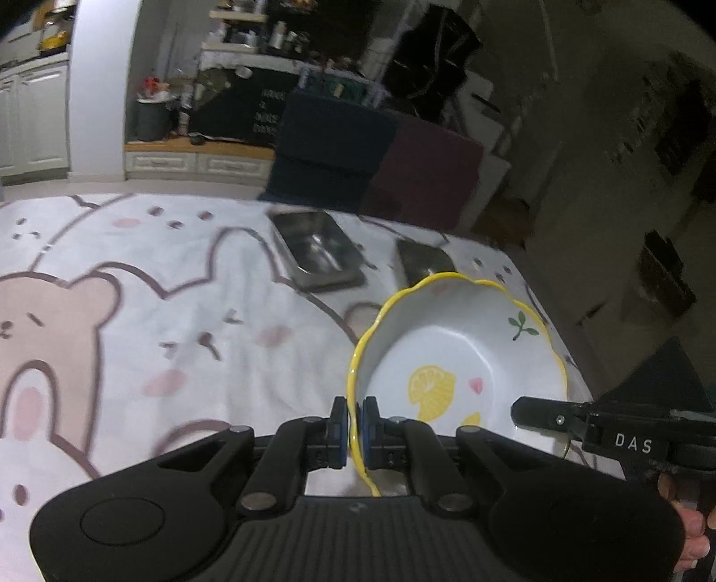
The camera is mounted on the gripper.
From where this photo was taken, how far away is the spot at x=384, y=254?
22.2 in
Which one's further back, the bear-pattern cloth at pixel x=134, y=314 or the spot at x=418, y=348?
The bear-pattern cloth at pixel x=134, y=314
